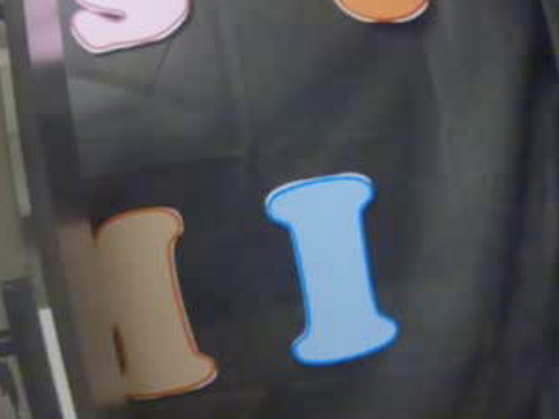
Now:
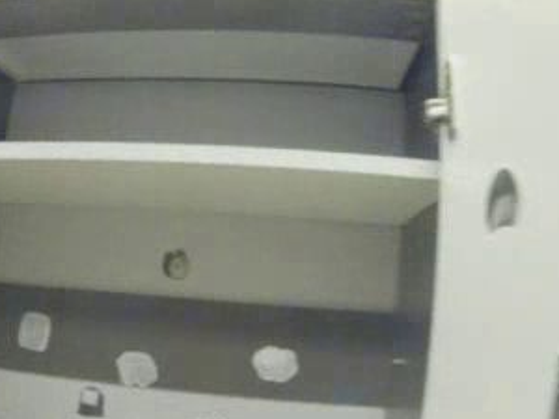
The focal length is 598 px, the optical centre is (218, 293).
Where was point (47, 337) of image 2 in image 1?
out of view
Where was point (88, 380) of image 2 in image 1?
out of view
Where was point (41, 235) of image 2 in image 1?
out of view
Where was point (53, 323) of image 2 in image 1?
out of view
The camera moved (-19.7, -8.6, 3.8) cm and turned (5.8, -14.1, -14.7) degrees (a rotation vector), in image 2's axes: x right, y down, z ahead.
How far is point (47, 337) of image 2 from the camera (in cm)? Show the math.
Match in image 1: out of view, so can't triangulate
Depth by eye ≈ 75.9 cm
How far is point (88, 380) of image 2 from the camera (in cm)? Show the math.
Match in image 1: out of view, so can't triangulate
Depth by eye ≈ 74.9 cm
